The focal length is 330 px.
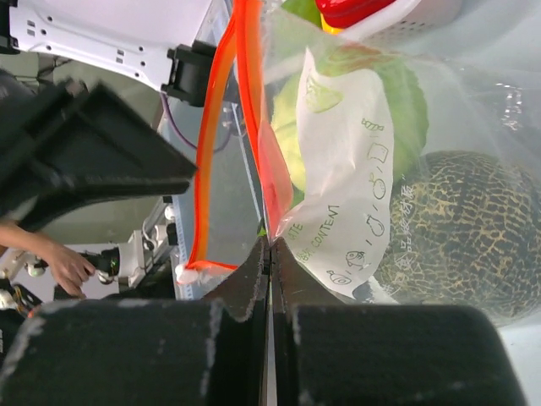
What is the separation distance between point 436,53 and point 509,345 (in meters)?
0.258

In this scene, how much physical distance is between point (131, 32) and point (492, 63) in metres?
0.739

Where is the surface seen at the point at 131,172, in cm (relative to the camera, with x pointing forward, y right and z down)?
(21.5, -9.2, -1.8)

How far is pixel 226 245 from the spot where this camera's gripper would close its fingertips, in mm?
499

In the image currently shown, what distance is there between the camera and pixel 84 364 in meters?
0.032

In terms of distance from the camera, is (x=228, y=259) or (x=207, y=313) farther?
(x=228, y=259)

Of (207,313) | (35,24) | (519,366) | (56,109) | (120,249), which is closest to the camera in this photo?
(207,313)

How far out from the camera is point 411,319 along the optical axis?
3.5 cm

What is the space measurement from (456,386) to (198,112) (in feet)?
2.540

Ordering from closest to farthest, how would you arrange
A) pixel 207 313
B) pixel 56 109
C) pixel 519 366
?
pixel 207 313, pixel 56 109, pixel 519 366

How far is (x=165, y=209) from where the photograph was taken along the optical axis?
2.840 ft

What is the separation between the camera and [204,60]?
464mm

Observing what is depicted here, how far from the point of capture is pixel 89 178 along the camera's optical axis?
0.667ft

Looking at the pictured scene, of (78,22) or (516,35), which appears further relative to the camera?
(78,22)

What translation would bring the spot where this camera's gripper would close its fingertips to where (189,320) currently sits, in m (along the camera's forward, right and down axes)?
(-0.115, -0.008, -0.004)

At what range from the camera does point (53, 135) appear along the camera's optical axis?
0.646ft

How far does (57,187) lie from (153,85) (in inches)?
11.88

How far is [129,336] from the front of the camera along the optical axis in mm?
34

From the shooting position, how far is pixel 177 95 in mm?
469

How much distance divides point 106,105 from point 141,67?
0.270 m

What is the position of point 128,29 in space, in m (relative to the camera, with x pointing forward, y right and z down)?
(0.745, -0.322, -0.381)

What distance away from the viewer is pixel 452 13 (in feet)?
0.952

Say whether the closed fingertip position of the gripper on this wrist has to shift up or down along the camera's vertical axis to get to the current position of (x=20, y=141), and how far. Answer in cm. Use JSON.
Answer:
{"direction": "up", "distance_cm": 5.0}

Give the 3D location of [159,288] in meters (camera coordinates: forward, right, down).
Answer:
(0.944, -0.324, 0.250)

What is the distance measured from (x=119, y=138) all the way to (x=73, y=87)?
0.041 m

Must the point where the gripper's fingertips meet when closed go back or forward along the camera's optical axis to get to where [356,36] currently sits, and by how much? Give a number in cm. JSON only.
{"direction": "forward", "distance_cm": 11.4}
